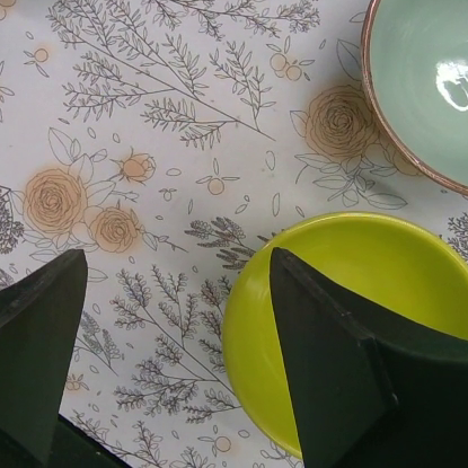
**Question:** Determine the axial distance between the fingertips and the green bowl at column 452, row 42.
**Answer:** 4.6 in

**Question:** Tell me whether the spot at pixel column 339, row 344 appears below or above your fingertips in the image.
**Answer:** below

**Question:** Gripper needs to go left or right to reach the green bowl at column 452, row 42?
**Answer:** right

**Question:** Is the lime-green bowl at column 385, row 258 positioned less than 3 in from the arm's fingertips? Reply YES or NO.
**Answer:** NO

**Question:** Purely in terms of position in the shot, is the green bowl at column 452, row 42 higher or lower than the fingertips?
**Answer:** higher

